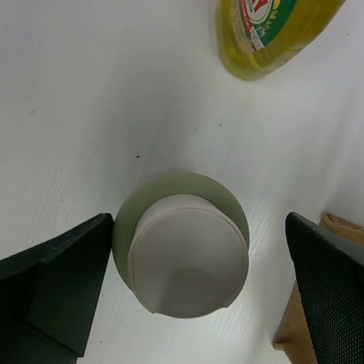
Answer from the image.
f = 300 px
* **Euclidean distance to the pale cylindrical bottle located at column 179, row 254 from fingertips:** 4.1cm
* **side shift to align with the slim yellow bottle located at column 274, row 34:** 4.8cm right
